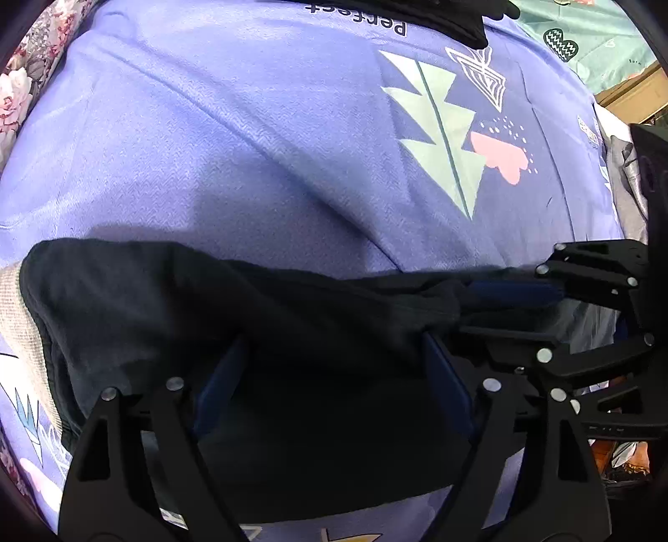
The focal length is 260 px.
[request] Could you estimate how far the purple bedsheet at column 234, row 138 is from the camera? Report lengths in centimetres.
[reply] 13.2 cm
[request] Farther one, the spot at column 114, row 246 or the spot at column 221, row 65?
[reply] The spot at column 221, row 65
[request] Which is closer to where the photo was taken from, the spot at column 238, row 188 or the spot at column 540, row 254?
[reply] The spot at column 238, row 188
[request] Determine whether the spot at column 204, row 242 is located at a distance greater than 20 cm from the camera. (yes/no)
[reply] No
